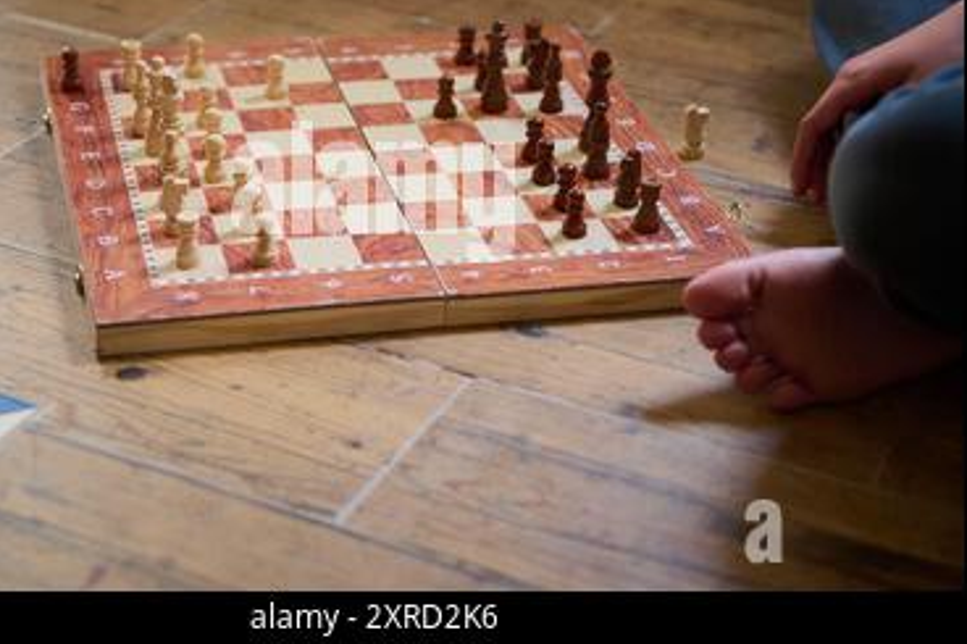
### How far is the checkered board square at (x=356, y=193) from where the picture was taken? Don't use digits.
One hundred forty-two centimetres.

### real length of the checkered board square at (x=356, y=193)? Don't use digits.
Thirty-seven centimetres.

